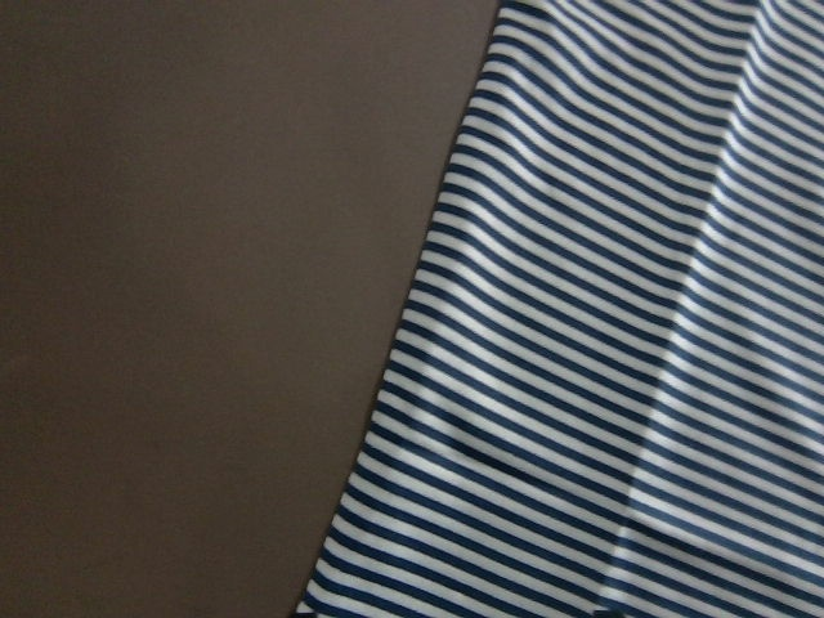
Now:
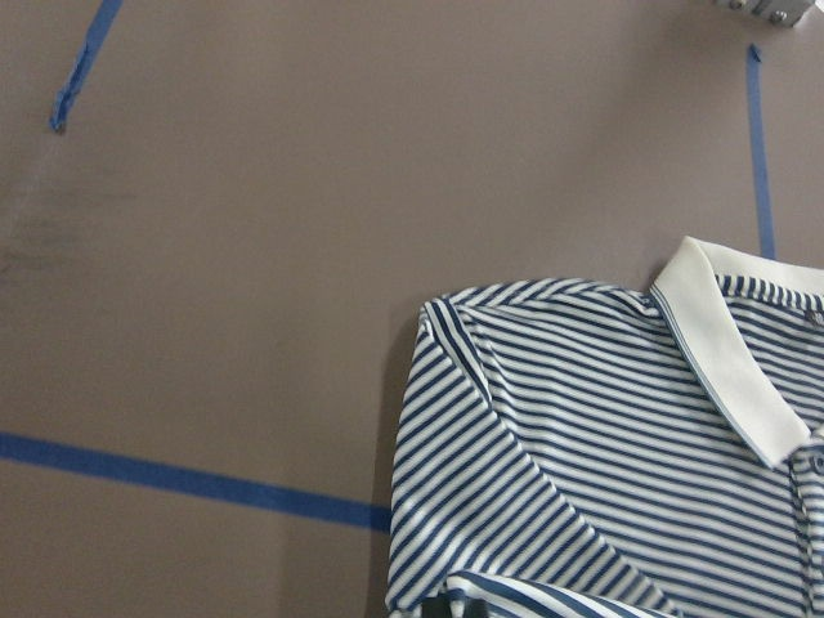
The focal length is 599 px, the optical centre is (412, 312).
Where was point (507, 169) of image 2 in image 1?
out of view
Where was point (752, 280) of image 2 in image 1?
out of view
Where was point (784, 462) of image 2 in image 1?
out of view
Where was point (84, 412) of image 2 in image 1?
out of view
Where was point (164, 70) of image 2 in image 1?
out of view
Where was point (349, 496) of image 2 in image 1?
out of view
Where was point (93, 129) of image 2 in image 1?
out of view
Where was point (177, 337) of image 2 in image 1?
out of view
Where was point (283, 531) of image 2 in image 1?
out of view
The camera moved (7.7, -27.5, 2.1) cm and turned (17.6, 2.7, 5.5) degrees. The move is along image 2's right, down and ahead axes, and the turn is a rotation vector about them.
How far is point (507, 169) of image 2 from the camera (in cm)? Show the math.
Match in image 1: out of view, so can't triangulate
Depth: about 34.3 cm
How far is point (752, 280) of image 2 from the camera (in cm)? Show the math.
Match in image 1: out of view, so can't triangulate
Depth: about 33.7 cm
